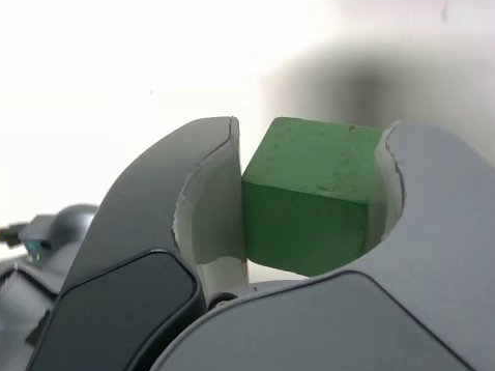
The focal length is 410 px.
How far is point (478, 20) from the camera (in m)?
0.22
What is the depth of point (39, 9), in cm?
27.1
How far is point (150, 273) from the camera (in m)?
0.07
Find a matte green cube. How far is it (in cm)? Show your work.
Pixel: (307, 181)
Endpoints: (242, 186), (367, 206)
Apparent size = √((367 - 242)² + (206 - 186)²) = 127 px
Real size ≈ 3.4 cm
Distance = focal length · real size / apparent size = 410 · 3.4 / 127 = 11.0 cm
